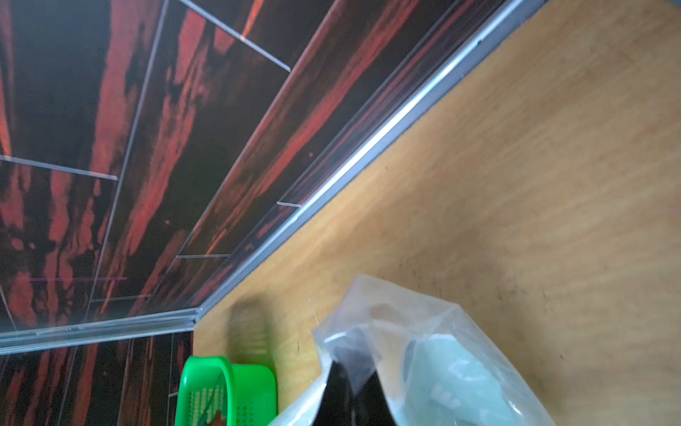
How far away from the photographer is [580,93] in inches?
8.07

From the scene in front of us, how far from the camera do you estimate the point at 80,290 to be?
1.616ft

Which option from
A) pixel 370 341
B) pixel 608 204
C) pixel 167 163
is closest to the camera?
pixel 370 341

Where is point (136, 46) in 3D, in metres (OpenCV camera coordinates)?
(-0.177, -0.130, 0.201)

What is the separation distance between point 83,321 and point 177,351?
0.27 meters

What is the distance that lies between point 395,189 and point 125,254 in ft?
1.63

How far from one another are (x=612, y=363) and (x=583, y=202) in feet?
0.36

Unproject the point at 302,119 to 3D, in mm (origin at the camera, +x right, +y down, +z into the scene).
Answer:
(-57, -114, 316)

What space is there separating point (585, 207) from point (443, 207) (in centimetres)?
11.5

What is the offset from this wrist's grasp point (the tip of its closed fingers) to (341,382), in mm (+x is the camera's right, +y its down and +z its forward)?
(-2, -2, -23)

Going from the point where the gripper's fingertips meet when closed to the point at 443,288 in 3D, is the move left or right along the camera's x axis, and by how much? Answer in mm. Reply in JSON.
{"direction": "right", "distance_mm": 106}

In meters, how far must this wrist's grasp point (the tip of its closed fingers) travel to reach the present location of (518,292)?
0.19

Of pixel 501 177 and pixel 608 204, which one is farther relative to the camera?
pixel 501 177

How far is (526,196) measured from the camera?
219mm

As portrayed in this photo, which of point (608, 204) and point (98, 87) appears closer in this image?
point (608, 204)

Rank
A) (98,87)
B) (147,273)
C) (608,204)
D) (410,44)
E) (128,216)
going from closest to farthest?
(608,204)
(98,87)
(410,44)
(128,216)
(147,273)

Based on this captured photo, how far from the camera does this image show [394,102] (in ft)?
1.12

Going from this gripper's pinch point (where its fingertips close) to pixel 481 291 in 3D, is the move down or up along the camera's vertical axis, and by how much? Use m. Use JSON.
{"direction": "down", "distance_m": 0.023}

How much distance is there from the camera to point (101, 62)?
0.20 m

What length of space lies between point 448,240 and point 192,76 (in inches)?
12.06

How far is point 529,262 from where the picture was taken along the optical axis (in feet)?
0.69

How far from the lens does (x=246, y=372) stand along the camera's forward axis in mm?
398

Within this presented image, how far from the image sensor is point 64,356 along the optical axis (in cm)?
64.6

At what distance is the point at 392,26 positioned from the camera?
255mm

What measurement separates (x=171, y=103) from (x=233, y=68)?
0.07m

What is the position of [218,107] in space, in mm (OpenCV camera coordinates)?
(-142, -108, 266)

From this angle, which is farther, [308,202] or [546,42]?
[308,202]
